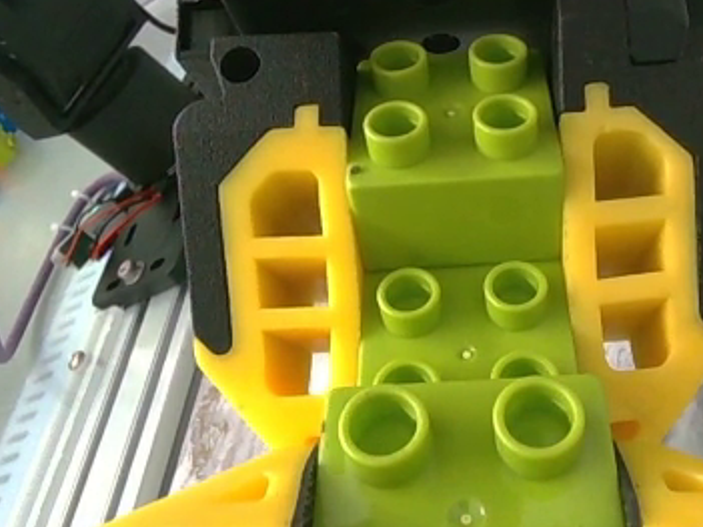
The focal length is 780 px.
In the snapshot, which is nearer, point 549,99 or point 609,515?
point 609,515

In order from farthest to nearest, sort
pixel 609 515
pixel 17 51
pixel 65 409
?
pixel 65 409, pixel 17 51, pixel 609 515

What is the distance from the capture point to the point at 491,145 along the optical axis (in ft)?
0.359

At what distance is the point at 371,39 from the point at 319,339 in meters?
0.050

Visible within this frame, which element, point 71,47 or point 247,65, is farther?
point 71,47

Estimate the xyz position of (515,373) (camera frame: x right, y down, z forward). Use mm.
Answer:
(23, 15, 108)

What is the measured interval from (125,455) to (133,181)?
17.3 cm

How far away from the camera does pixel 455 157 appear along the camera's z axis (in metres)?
0.112

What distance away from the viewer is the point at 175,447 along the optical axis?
0.331 meters

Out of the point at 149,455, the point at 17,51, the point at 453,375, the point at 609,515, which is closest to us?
the point at 609,515

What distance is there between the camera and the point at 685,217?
0.110m

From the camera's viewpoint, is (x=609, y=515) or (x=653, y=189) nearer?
(x=609, y=515)

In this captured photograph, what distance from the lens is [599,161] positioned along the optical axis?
11.4cm

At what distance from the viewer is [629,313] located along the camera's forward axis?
11.6 cm

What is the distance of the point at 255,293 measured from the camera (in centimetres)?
12.1

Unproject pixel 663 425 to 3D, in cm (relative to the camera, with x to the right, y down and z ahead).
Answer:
(4.7, 2.4, 11.4)

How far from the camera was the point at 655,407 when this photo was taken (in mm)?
114

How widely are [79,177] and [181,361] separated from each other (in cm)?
27.6

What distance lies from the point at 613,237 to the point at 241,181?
57mm

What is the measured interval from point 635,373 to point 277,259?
0.056 meters

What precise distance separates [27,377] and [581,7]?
0.417 metres

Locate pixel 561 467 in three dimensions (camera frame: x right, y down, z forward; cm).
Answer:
(2.1, 2.0, 7.8)

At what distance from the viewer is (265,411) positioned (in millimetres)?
123
